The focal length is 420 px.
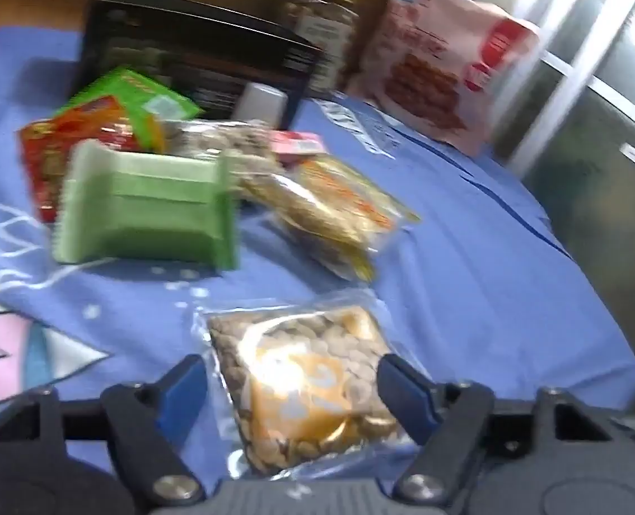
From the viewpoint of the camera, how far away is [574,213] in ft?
1.913

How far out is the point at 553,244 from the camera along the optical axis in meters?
0.486

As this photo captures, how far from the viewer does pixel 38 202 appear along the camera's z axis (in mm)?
173

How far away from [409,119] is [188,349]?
48.9cm

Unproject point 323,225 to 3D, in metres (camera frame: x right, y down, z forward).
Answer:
(0.003, -0.017, 0.220)

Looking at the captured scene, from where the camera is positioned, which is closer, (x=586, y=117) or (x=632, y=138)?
(x=632, y=138)

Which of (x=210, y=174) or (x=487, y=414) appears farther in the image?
(x=210, y=174)

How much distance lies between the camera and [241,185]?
23.9cm

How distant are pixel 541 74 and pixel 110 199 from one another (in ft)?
2.502

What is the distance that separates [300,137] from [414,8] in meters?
0.339

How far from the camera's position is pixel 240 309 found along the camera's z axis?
18.7 centimetres

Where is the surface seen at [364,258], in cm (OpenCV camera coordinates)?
(2.5, 0.0, 22.2)

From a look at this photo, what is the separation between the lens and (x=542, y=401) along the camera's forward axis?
8.3 centimetres

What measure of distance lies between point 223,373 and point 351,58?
54.2cm

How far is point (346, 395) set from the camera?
0.154 meters

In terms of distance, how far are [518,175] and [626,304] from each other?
286 mm

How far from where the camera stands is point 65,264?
15.6 centimetres

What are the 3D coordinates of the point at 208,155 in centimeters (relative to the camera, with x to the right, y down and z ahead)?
(-6.0, -5.7, 22.2)

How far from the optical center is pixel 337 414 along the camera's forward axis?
146 millimetres

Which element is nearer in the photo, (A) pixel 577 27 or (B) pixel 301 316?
(B) pixel 301 316

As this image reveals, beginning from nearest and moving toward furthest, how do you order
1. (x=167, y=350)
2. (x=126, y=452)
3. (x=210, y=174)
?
1. (x=126, y=452)
2. (x=167, y=350)
3. (x=210, y=174)

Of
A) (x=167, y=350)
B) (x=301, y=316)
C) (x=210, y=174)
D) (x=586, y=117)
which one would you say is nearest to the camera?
(x=167, y=350)

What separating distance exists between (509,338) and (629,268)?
403 mm
